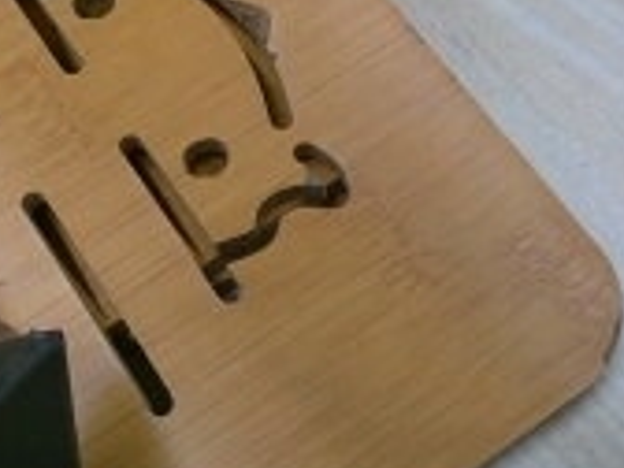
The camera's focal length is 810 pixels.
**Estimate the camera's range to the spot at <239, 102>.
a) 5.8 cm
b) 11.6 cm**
b

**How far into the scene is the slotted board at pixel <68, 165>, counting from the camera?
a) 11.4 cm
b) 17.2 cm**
a

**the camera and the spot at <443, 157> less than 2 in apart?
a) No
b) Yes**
a

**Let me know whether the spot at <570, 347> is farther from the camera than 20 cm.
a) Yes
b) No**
b

